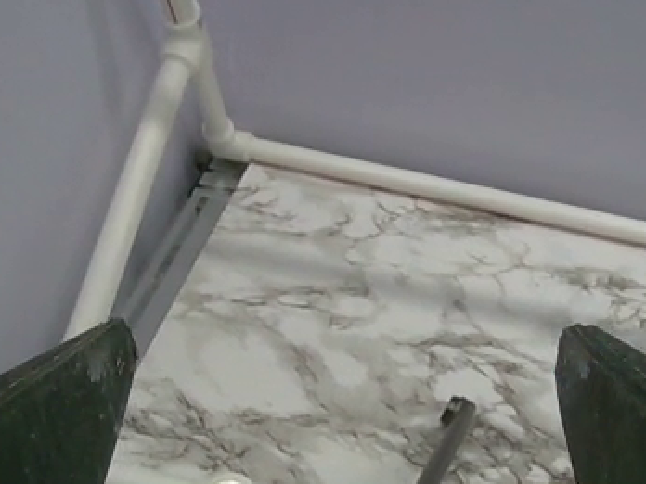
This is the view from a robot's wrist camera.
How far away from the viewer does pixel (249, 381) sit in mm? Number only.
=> 595
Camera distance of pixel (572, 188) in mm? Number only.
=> 763
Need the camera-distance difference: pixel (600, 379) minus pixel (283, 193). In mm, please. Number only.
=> -660
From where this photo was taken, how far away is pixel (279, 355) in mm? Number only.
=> 617
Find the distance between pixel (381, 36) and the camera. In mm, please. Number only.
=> 704
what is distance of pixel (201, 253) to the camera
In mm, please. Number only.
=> 702
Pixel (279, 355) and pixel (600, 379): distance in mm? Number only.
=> 513
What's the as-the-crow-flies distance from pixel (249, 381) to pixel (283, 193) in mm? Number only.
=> 245
